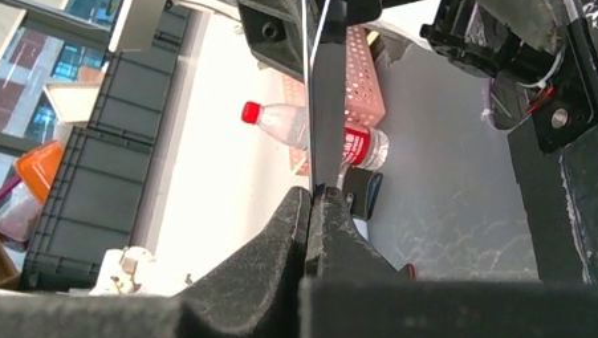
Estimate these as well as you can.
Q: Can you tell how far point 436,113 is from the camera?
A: approx. 770 mm
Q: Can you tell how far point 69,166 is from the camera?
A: approx. 2416 mm
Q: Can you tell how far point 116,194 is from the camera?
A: approx. 2436 mm
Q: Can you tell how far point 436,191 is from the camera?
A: approx. 721 mm
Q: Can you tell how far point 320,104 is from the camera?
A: approx. 172 mm
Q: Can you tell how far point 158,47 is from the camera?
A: approx. 2783 mm
